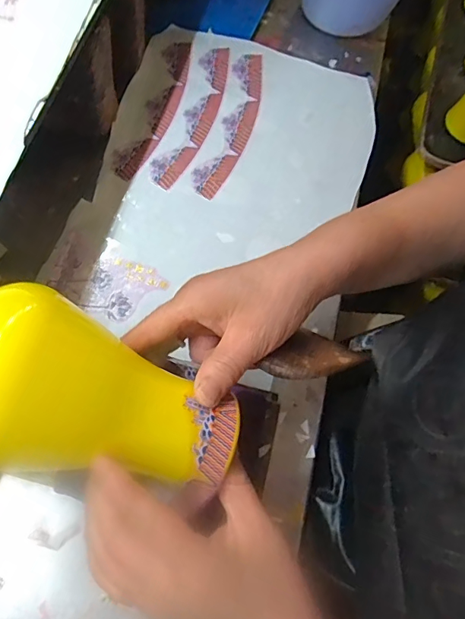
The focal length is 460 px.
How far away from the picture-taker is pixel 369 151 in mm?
525

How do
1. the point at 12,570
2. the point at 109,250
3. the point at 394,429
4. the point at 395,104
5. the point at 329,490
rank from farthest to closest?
1. the point at 395,104
2. the point at 109,250
3. the point at 329,490
4. the point at 12,570
5. the point at 394,429

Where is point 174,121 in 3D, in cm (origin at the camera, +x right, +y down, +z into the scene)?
(-6.8, -21.2, 51.7)

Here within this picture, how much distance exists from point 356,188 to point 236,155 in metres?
0.133

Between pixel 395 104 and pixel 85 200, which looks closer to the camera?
pixel 85 200

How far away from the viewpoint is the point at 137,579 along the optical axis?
10.08 inches

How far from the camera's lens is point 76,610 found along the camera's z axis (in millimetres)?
331

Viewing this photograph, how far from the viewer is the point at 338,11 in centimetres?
56.5

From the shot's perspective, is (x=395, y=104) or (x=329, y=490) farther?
(x=395, y=104)

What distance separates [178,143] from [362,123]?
21.0cm

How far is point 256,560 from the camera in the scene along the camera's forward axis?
25.7 centimetres

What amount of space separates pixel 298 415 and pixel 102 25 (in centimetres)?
37.9

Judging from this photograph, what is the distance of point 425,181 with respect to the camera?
37.2cm

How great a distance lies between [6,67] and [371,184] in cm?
76.9

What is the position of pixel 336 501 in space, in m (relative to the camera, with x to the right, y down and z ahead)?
(0.083, 0.158, 0.389)

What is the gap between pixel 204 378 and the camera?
0.922 ft

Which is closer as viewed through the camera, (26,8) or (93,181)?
(26,8)

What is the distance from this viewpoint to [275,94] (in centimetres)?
55.0

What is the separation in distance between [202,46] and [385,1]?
0.692 ft

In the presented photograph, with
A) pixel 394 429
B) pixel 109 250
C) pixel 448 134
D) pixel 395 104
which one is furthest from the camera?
pixel 395 104

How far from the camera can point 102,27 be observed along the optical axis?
393mm

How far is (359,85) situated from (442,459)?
1.522 ft

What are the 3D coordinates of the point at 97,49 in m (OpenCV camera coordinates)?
(-0.120, -0.230, 0.398)
